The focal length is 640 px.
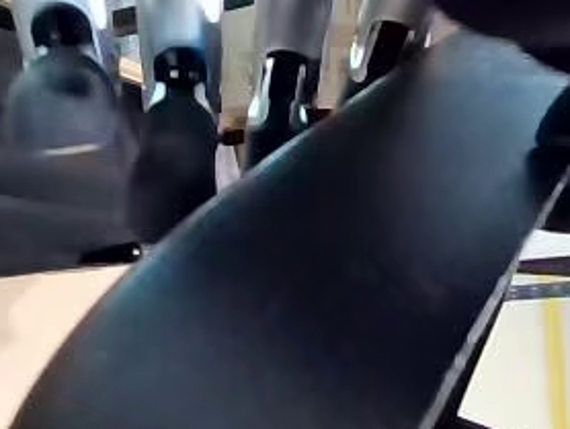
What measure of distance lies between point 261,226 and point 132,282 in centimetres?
1.8

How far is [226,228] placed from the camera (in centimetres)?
8.0

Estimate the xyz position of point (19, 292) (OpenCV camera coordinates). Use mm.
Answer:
(-138, 40, 325)

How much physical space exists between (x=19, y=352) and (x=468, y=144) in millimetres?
291

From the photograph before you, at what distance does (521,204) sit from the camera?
0.080 meters

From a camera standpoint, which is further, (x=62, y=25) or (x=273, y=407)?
(x=62, y=25)

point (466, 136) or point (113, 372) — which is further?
point (466, 136)

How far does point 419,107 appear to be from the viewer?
0.308 ft

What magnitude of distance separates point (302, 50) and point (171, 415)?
3.46 inches

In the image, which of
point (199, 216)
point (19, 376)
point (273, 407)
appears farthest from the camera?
point (19, 376)

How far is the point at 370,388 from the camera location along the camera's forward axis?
61 mm

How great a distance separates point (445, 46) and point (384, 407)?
0.068 metres

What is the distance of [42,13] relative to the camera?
117mm

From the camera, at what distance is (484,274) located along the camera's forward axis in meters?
0.071

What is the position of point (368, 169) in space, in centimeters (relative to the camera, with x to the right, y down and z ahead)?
(1.1, -0.6, 8.3)

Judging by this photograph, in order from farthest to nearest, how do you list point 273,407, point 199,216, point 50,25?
point 50,25
point 199,216
point 273,407

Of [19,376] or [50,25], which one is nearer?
[50,25]

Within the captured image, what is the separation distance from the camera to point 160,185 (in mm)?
124

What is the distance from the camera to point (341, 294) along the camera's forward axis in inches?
2.72

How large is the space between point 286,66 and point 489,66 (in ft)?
0.162

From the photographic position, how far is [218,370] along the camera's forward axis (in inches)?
2.56

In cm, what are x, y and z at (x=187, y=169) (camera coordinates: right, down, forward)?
(-1.9, -0.9, 12.4)

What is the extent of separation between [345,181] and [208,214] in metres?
0.018
